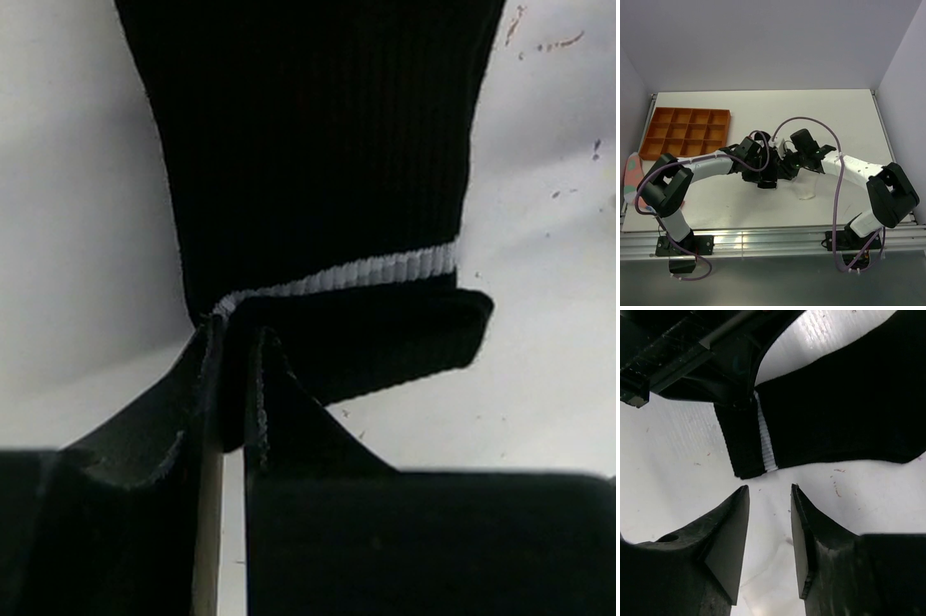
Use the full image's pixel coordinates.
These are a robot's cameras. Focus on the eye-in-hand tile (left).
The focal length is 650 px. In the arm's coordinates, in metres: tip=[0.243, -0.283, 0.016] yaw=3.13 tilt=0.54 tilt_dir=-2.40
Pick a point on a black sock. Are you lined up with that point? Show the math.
Black sock: pixel (312, 75)
Spot straight below the gripper: (228, 314)
Offset right in the image ≈ 0.016 m
Offset up in the image ≈ 0.058 m
Image right, in the arm's axes = (cos(yaw), sin(yaw)) = (cos(3.13), sin(3.13)) = (-1.000, 0.012)
Image up, in the arm's axes = (-sin(yaw), cos(yaw)) = (-0.012, -1.000)
Move = offset right · image right + offset up · image up = 0.016 · (-1.000, 0.012) + 0.058 · (-0.012, -1.000) = (-0.017, -0.058) m
New position = tip + move = (0.243, -0.283) + (-0.017, -0.058) = (0.226, -0.341) m
Distance to move = √((-0.017)² + (-0.058)²) = 0.060 m
Lined up (within 0.02 m)? 0.060 ≥ 0.02, so no
